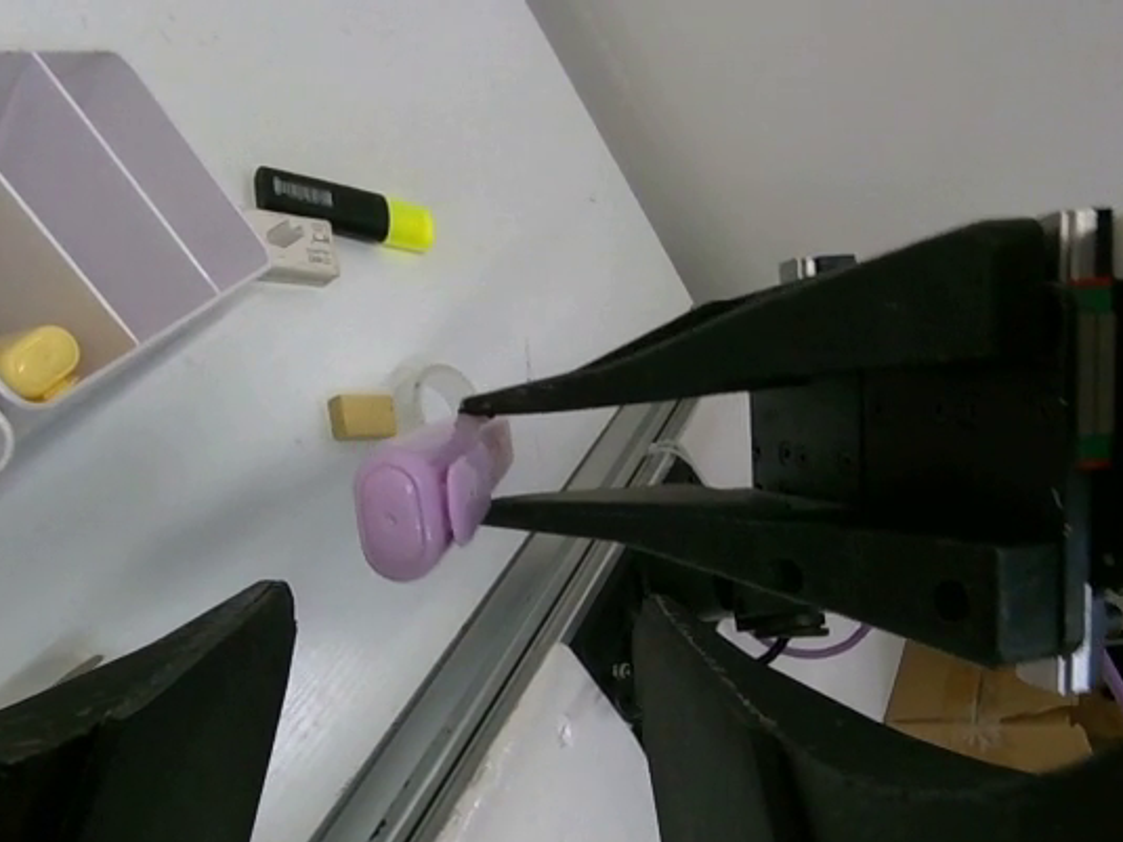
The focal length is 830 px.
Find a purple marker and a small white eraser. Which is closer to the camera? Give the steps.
Purple marker: at (429, 481), depth: about 13.8 cm
Small white eraser: at (303, 257), depth: about 41.0 cm
Compare the depths: 13.8 < 41.0
Closer: purple marker
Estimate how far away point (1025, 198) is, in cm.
57.8
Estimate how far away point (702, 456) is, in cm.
64.9
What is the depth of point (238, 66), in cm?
42.1
